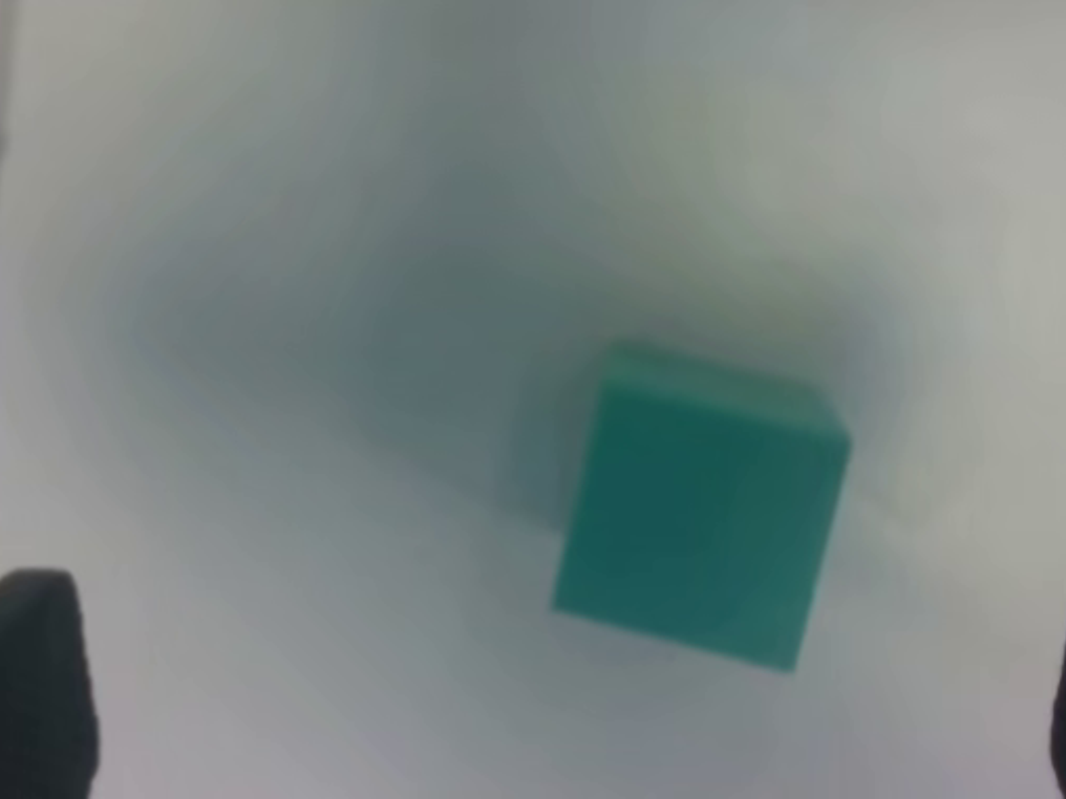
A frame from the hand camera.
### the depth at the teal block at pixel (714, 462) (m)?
It's roughly 0.200 meters from the lens.

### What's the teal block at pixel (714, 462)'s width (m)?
Approximately 0.039 meters.

